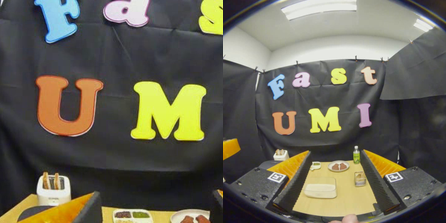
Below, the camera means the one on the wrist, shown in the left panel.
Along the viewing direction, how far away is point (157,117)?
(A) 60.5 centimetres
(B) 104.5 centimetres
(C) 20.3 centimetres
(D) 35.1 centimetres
B

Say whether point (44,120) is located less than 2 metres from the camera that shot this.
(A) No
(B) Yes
B

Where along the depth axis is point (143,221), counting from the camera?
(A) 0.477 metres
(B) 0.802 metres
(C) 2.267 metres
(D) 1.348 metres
B

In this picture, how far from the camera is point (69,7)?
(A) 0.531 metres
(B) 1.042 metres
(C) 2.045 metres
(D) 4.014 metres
B

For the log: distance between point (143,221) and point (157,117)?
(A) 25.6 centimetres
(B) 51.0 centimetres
B

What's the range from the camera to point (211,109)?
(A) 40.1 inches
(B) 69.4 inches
A

